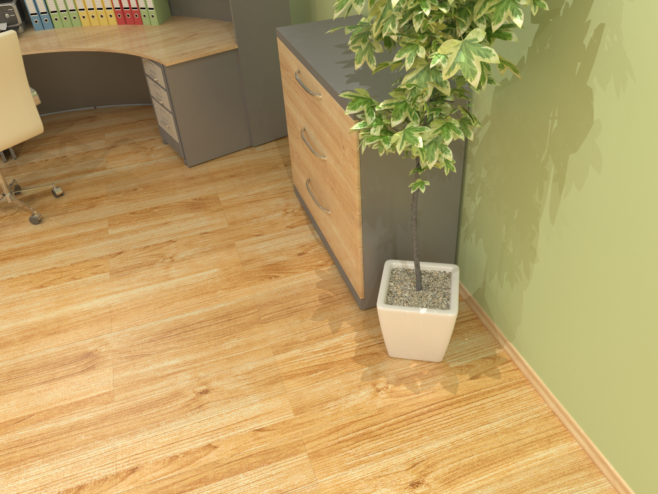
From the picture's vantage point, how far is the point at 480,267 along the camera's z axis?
242 cm

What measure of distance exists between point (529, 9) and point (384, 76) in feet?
2.15

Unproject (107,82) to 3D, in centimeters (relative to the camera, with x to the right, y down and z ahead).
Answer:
(-180, -133, 462)

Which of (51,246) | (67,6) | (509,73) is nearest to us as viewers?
(509,73)

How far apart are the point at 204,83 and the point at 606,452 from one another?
115 inches

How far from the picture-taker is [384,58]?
2.40 metres

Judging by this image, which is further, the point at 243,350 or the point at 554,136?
the point at 243,350

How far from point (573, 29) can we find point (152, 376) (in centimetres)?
197

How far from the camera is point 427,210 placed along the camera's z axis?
2380 mm

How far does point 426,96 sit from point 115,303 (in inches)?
73.1

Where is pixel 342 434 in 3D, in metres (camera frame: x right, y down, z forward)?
(0.05, 0.68, 2.08)

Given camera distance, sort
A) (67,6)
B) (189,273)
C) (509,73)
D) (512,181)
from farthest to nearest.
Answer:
1. (67,6)
2. (189,273)
3. (512,181)
4. (509,73)

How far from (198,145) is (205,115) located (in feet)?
0.66

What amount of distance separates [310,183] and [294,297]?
628mm

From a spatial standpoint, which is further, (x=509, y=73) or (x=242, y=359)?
(x=242, y=359)

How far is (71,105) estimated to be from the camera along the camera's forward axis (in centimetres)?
469

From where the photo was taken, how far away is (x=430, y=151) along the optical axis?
5.61 ft

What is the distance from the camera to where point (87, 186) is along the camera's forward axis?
3680 millimetres

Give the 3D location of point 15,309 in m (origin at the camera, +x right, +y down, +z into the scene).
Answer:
(-1.51, 0.30, 2.75)

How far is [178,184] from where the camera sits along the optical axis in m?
3.62

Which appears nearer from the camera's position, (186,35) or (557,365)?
(557,365)

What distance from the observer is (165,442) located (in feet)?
6.88

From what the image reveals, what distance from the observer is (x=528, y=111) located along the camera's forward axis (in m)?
1.84
